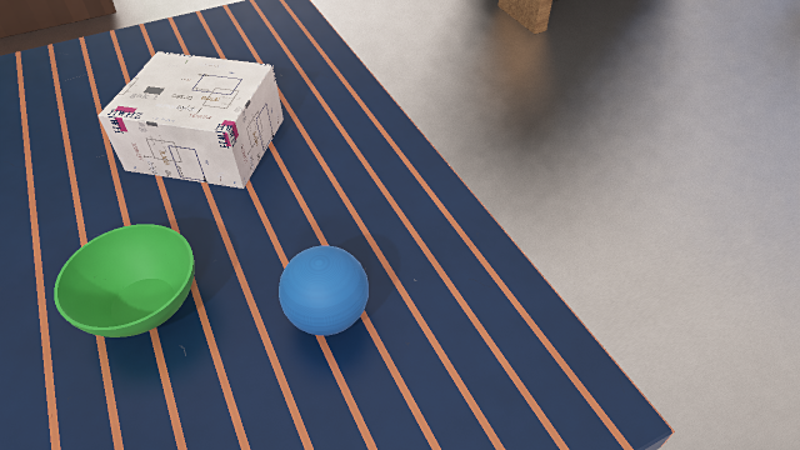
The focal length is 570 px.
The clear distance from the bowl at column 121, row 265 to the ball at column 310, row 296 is 6.7 centimeters.
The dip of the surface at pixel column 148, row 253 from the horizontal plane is 55°.
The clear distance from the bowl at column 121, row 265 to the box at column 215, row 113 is 9.2 centimeters.
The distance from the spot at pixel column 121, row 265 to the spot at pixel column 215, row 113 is 15.6 centimeters.
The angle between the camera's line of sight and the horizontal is 48°.
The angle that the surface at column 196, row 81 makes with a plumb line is 90°.
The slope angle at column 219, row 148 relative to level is 90°.
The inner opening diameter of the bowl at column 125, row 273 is 9.5 centimeters.
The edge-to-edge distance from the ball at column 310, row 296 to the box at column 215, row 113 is 13.8 centimeters.
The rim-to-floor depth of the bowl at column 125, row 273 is 3.9 centimeters.
